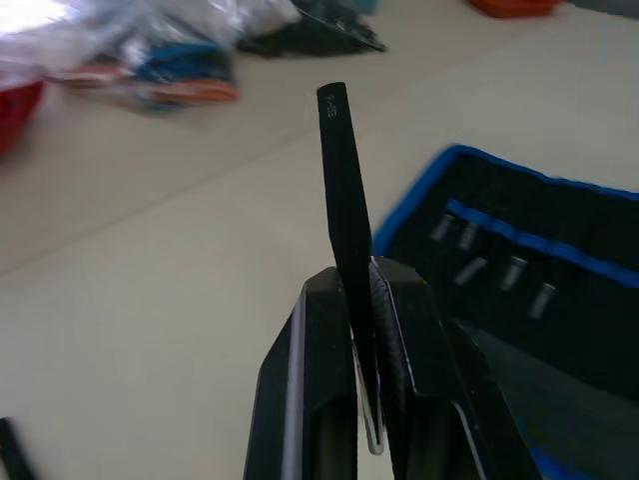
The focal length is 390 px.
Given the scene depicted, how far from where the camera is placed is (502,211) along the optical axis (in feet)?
0.834

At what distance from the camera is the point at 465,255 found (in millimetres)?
232

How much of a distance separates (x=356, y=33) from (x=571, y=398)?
0.365 meters

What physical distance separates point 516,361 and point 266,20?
369 mm

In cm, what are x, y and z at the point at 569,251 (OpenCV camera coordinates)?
(14.7, 0.7, 23.0)

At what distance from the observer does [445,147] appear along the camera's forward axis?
0.316 metres

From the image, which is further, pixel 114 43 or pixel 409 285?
pixel 114 43

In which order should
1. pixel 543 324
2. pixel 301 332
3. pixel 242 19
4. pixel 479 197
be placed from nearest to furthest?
pixel 301 332
pixel 543 324
pixel 479 197
pixel 242 19

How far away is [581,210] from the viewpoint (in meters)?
0.251

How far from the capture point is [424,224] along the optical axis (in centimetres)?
25.1

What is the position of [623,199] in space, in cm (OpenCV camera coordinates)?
(19.9, -2.6, 25.4)

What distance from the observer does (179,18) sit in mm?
381

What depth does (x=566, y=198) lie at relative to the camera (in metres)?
0.260

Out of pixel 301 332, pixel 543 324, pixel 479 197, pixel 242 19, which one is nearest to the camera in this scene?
pixel 301 332

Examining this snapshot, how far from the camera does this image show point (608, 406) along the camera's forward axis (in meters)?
0.175

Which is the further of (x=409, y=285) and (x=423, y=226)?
(x=423, y=226)

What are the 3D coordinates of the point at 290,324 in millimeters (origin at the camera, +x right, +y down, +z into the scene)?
(-5, 16, 72)

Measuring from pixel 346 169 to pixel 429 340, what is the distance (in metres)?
0.055

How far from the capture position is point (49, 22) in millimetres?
297

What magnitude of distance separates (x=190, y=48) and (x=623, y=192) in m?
0.335

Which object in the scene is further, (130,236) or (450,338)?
(130,236)

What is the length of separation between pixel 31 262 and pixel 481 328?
0.248m

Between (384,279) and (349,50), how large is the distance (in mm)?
404
